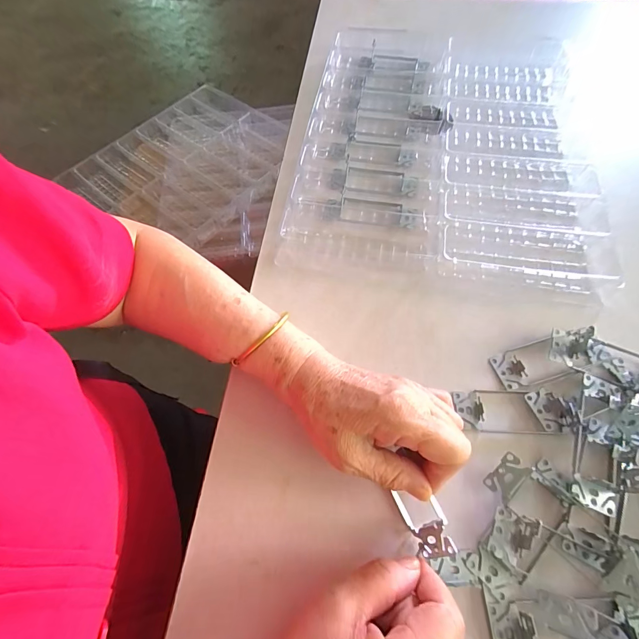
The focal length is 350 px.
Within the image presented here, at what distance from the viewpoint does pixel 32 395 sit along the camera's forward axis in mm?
191

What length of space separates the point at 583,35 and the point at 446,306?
0.650m

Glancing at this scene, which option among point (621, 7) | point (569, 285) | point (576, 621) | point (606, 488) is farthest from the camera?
point (621, 7)

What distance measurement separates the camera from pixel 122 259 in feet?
0.995

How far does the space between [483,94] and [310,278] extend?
387mm

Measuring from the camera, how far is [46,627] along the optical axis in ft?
0.581

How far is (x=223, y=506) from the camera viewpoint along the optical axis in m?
0.284

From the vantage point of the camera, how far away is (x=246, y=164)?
0.759 metres

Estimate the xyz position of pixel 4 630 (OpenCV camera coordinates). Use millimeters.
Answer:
(-147, 146, 165)

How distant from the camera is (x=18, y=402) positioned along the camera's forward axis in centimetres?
18.3

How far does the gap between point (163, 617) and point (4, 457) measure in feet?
0.783

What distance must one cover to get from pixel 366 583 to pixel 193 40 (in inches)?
102.13

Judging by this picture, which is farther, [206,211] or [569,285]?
[206,211]

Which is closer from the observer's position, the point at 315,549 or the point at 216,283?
the point at 315,549

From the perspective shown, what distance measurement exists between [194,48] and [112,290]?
2.285 meters

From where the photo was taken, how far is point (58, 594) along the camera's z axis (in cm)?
18.3

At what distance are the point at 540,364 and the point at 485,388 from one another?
0.056 metres

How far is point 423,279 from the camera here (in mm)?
370

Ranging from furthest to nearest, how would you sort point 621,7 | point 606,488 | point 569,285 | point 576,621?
point 621,7, point 569,285, point 606,488, point 576,621

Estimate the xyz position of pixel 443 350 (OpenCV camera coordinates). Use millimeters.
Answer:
(118, 29, 335)

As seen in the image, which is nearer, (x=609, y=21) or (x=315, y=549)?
(x=315, y=549)

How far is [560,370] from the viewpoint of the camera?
1.048 ft

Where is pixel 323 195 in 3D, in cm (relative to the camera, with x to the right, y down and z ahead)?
(0.6, -15.3, 43.3)
